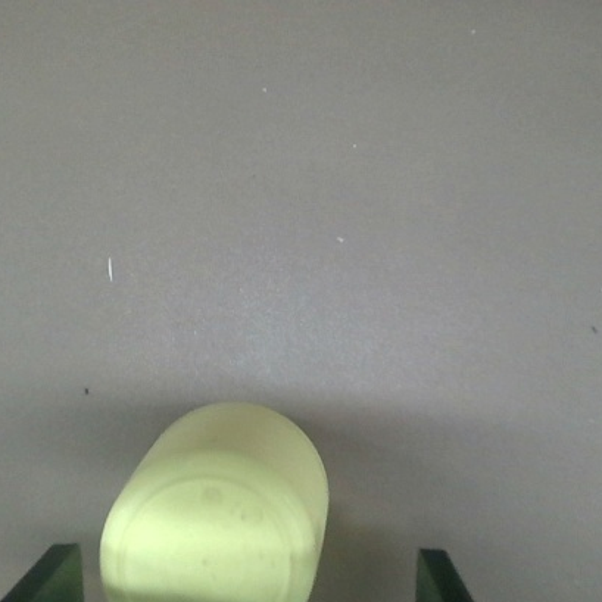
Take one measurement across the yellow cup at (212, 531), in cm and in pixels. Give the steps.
Real span ≈ 5.3 cm
Edges: (123, 487), (313, 582)
Span in the image = √((313 − 123)² + (582 − 487)²) = 212 px
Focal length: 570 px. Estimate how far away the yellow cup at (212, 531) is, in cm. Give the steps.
Depth = focal length × real span ÷ span in the image = 570 × 5.3 ÷ 212 = 14.2 cm
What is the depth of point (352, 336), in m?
0.23
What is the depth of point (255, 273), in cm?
23.0
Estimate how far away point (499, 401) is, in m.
0.23
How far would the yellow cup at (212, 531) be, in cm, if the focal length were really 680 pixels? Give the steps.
Depth = focal length × real span ÷ span in the image = 680 × 5.3 ÷ 212 = 17.0 cm
